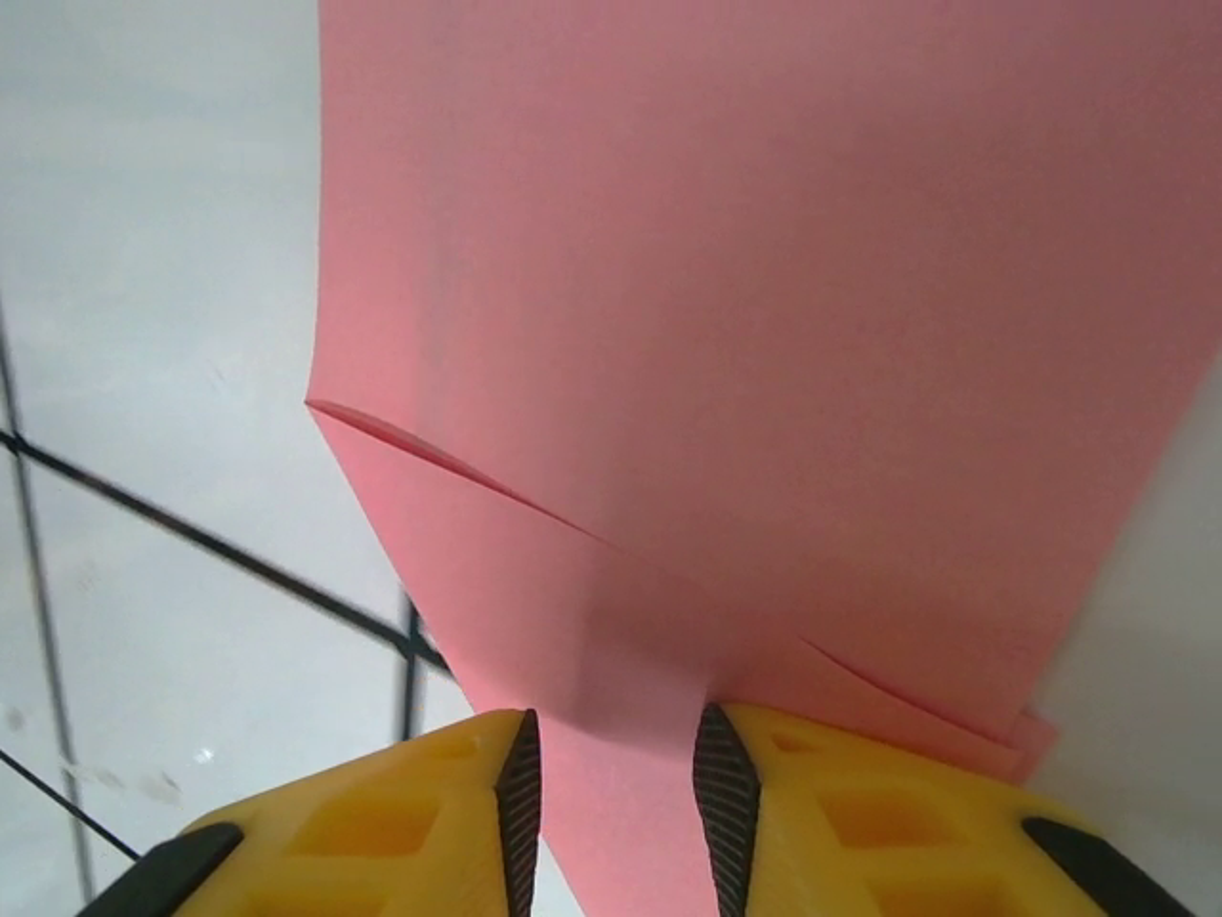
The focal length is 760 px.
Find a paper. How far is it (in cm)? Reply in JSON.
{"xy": [799, 319], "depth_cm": 7.2}
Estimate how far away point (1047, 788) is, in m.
0.075
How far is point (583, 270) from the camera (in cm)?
8.1
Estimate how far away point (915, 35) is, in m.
0.061
